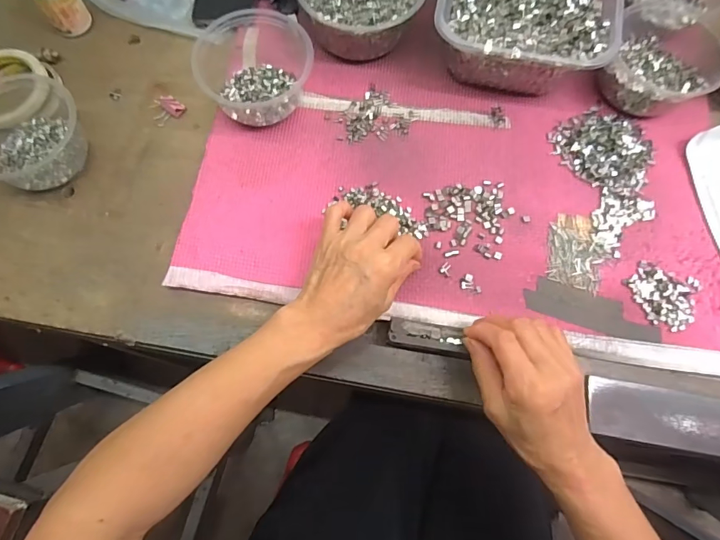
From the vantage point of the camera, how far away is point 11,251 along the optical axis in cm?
41.7

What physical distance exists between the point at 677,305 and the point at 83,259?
56.6cm

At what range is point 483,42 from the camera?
429mm

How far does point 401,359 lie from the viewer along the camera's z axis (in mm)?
408

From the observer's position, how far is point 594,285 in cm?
42.5

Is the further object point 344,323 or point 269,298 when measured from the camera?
point 269,298

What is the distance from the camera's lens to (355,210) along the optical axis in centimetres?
38.3

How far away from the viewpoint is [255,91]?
46.6 cm

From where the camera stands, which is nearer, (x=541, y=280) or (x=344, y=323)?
(x=344, y=323)

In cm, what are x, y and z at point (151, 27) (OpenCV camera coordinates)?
(-25.1, -29.1, 51.4)

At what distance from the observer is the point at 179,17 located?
0.516 m

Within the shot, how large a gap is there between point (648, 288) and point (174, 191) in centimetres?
47.0

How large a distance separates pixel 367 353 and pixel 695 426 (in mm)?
287

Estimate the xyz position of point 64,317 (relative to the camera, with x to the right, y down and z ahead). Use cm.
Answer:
(-28.3, 4.6, 40.2)

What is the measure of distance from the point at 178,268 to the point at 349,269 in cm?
17.4

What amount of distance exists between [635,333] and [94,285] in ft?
1.672

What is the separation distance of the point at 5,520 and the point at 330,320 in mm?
357

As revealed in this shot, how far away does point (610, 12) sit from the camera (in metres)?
0.443

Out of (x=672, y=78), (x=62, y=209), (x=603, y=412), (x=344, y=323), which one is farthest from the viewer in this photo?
(x=672, y=78)

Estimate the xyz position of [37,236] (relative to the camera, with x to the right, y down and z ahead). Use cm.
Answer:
(-32.9, -3.4, 42.7)

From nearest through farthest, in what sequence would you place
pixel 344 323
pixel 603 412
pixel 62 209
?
pixel 344 323 < pixel 603 412 < pixel 62 209

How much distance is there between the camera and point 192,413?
1.007 ft

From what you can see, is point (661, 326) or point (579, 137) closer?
point (661, 326)
